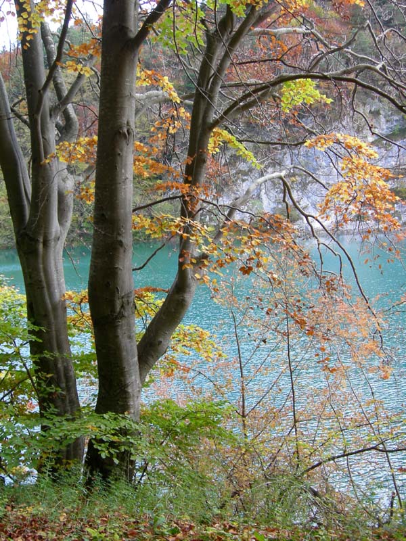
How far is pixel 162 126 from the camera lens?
4531 millimetres

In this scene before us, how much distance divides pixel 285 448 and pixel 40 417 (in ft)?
8.75

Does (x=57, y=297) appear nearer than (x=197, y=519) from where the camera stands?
No

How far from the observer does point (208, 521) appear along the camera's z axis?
8.59ft

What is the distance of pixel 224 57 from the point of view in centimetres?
375

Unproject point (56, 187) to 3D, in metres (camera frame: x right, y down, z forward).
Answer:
(-1.28, -0.72, 4.10)

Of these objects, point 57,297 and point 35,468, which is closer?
point 35,468

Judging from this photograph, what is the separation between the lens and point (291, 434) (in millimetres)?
5898

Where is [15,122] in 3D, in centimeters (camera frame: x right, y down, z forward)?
(-566, -449, 1420)

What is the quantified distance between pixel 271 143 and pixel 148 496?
295 cm

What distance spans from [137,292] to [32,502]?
7.16 feet

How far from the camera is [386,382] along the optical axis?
8594 mm

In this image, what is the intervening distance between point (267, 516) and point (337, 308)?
12.5 feet

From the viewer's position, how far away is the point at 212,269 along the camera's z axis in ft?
11.6

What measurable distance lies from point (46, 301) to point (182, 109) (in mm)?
2418

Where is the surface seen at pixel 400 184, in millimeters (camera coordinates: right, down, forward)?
(5358, -2325, 12750)

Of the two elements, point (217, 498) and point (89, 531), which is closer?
point (89, 531)

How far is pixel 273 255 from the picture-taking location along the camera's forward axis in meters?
3.81

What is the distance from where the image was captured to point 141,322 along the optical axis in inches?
344

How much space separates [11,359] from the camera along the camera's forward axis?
13.3ft

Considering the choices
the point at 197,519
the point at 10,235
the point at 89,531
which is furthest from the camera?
the point at 10,235

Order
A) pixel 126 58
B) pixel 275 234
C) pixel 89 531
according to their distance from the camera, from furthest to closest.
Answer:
pixel 275 234 > pixel 126 58 > pixel 89 531

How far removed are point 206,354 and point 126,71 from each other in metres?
3.41
